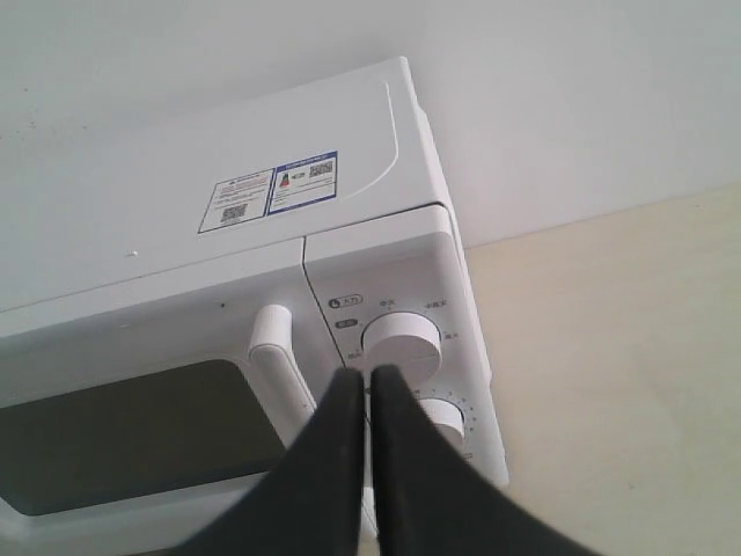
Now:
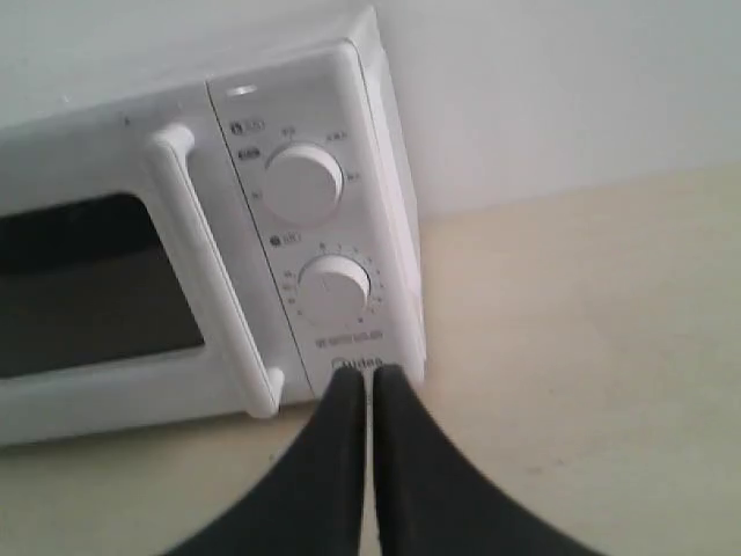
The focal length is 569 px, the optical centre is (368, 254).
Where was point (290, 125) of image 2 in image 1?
[388, 298]
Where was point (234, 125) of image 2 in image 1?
[332, 301]
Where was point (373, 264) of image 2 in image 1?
[467, 403]
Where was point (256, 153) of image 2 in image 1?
[353, 322]
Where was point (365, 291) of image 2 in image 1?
[462, 431]
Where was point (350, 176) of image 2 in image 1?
[447, 336]
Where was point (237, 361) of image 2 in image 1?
hidden
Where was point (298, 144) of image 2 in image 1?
[396, 312]
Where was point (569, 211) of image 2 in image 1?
[611, 244]
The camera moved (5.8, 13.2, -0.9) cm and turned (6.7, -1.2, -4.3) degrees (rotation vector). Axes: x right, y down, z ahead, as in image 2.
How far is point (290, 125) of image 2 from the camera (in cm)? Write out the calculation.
In image 1: (388, 298)
Lens distortion: small
Corrected for the turn = (388, 298) rotated by (-6.7, 1.2, 4.3) degrees = (394, 368)
Parallax in y = 368 - 125 = 243 px
Pixels from centre = 368 - 254 = 114 px
Depth = (focal length · move down - pixels from centre · move ahead) / parallax = (569 · 13.2 - 114 · (-0.9)) / 243 = (7510.8 - (-102.6)) / 243 = 7613.4 / 243 = 31.3 cm
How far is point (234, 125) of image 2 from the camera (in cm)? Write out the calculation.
In image 1: (332, 301)
Lens distortion: small
Corrected for the turn = (332, 301) rotated by (-6.7, 1.2, 4.3) degrees = (337, 366)
Parallax in y = 366 - 125 = 241 px
Pixels from centre = 366 - 254 = 112 px
Depth = (focal length · move down - pixels from centre · move ahead) / parallax = (569 · 13.2 - 112 · (-0.9)) / 241 = (7510.8 - (-100.8)) / 241 = 7611.6 / 241 = 31.6 cm
